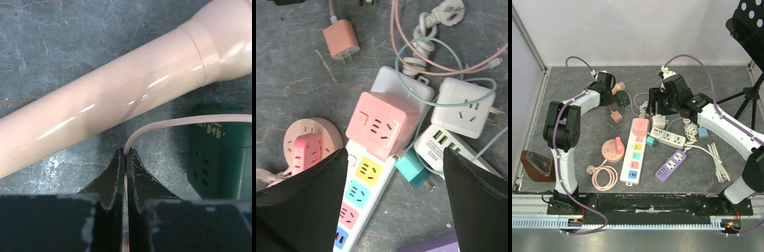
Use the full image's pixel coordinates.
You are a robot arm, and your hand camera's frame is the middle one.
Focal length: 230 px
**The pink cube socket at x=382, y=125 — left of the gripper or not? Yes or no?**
Yes.

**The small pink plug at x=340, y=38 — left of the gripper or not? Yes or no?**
Yes.

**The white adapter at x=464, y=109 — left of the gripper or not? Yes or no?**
No.

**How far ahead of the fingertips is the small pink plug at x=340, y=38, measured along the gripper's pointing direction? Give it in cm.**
Approximately 22.5 cm.

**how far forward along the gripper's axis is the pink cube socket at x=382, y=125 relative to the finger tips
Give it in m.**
Approximately 0.078 m.

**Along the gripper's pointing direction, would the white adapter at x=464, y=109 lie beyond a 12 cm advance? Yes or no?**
No.

